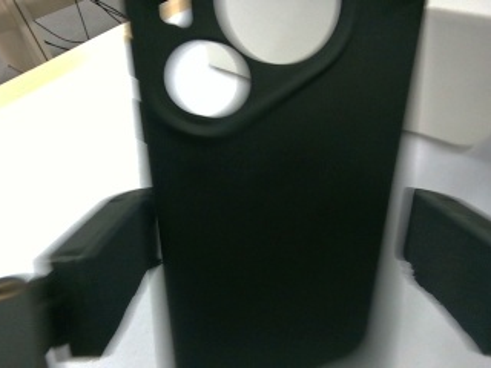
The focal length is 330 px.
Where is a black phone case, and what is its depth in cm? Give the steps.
Pixel: (272, 172)
Opposite edges: (154, 184), (390, 184)
Size in pixels = 390 - 154 = 236 px
Actual size ≈ 6.4 cm
Distance = focal length * actual size / size in pixels = 330 * 6.4 / 236 = 8.9 cm
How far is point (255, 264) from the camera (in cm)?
9.3
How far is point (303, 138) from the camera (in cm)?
8.7
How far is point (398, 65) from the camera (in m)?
0.087
